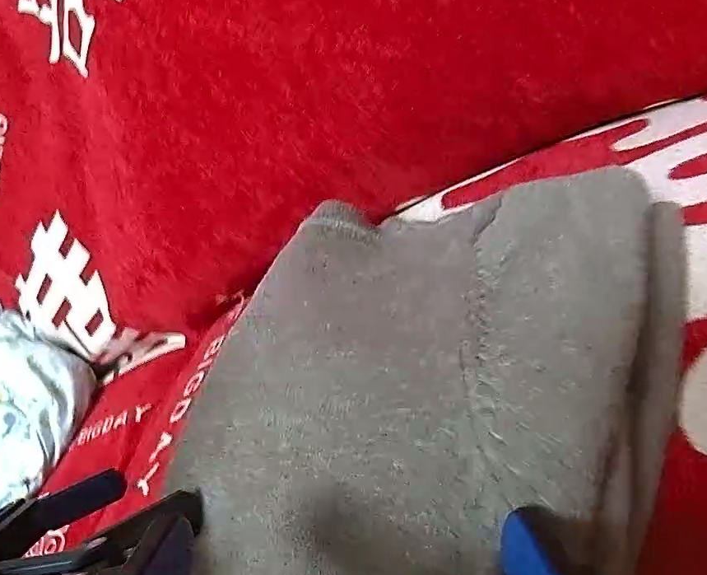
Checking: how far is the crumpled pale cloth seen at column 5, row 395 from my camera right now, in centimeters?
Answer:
~72.1 centimetres
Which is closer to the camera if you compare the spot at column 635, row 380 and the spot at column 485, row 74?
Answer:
the spot at column 635, row 380
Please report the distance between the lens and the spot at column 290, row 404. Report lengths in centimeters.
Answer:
~19.8 centimetres
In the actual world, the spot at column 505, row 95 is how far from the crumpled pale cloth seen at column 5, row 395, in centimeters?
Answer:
~87.4 centimetres
